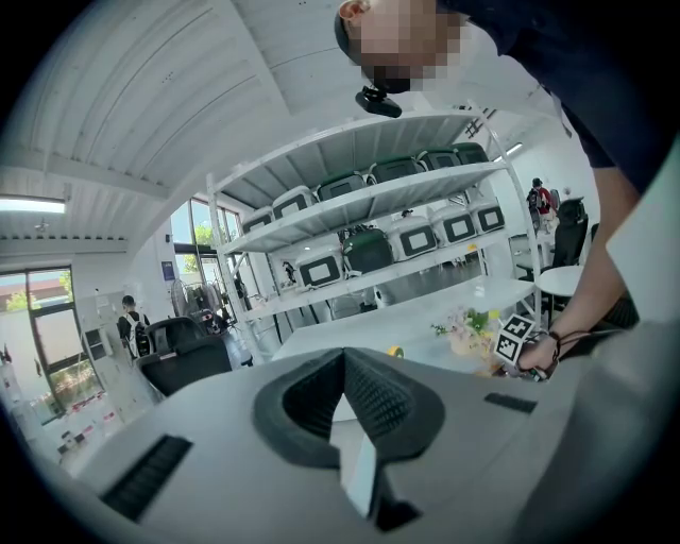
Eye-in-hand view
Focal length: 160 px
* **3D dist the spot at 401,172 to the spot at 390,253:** 47.9 cm
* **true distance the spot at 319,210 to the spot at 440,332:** 76.2 cm
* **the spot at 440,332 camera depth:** 55.8 cm
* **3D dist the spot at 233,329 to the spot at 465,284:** 521.3 cm
